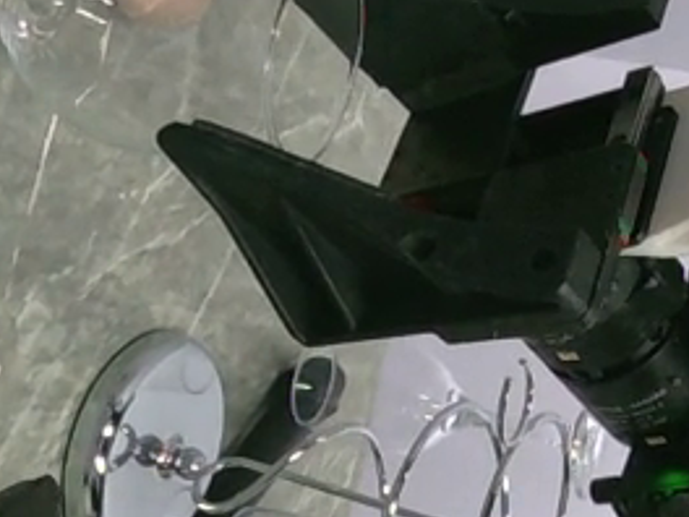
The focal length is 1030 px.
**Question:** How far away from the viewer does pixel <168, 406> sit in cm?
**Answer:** About 62 cm.

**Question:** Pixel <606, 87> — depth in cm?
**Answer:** About 108 cm.

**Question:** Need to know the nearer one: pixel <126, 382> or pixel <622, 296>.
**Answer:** Pixel <622, 296>.

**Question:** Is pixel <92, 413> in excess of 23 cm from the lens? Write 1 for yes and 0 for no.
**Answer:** 1

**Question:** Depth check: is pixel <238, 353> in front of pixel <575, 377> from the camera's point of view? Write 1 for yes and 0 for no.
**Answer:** 0

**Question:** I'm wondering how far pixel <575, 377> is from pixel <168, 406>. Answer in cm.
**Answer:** About 33 cm.

